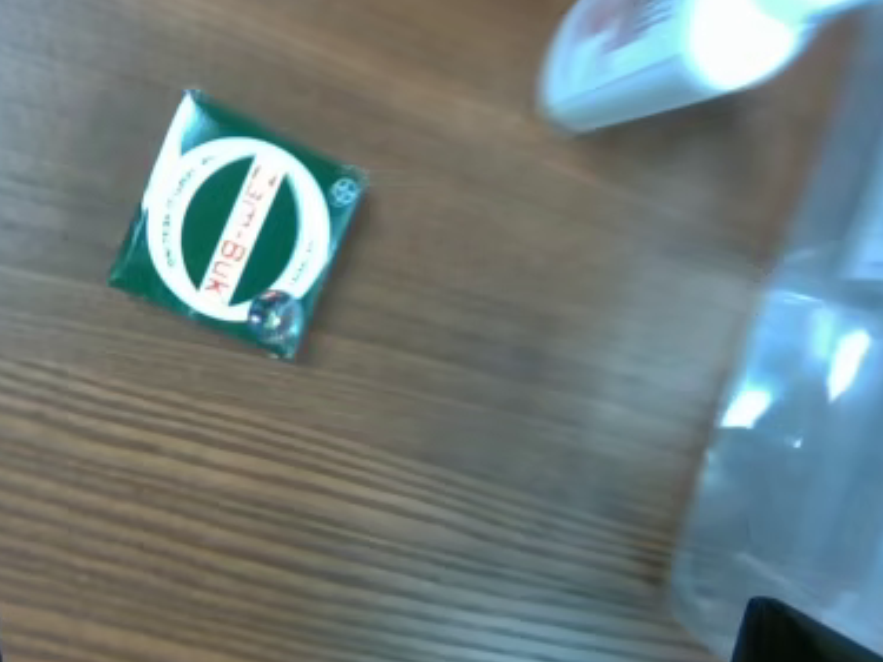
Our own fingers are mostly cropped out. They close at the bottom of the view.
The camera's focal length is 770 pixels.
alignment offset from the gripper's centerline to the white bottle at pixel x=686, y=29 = Right: 3.1 in; up: 2.5 in.
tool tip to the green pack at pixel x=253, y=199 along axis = 6.3 in.
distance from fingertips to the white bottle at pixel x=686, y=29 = 6.7 in.
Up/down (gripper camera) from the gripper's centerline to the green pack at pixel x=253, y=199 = Up.
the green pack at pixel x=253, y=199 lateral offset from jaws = Left: 1.4 in.
